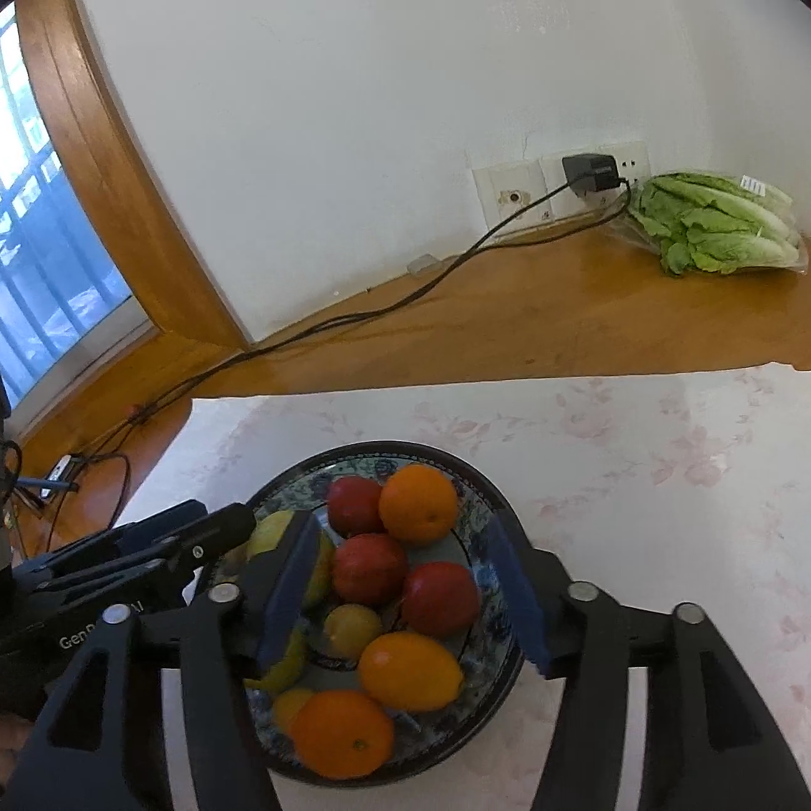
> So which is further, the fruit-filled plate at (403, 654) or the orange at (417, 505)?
The orange
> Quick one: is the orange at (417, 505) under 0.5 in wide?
Nope
